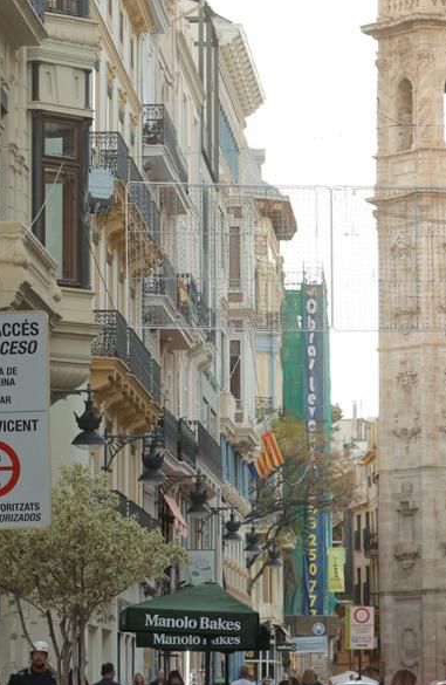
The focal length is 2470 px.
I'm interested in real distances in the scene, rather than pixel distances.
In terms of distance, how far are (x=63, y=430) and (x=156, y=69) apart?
60.9 feet

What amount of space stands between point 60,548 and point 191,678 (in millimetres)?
44558

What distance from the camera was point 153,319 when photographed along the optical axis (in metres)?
56.7

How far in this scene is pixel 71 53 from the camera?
37.4m

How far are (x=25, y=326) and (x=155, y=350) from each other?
1691 inches

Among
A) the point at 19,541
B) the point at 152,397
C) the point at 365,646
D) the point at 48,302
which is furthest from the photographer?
the point at 365,646

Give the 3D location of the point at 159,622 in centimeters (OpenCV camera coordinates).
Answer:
(-77, 342, 3011)

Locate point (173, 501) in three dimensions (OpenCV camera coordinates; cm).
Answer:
(-124, 403, 6239)

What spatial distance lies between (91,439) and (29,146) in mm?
4451

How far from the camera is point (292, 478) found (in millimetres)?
79721

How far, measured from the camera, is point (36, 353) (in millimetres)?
15964

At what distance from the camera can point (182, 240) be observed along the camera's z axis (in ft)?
212

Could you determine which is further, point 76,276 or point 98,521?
point 76,276

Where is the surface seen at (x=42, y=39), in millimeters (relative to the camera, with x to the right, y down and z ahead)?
(-2625, -4414, 36066)

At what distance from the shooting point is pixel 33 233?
36045 millimetres

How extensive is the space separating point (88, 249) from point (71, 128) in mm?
2074

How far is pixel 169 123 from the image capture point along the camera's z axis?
57.3 metres

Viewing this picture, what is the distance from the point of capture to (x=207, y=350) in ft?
226

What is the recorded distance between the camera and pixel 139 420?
2028 inches

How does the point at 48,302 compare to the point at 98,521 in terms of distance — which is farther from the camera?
the point at 48,302

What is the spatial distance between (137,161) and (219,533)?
24.5 m

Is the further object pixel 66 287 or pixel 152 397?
pixel 152 397

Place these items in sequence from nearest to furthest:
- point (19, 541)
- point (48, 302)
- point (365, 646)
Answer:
point (19, 541)
point (48, 302)
point (365, 646)
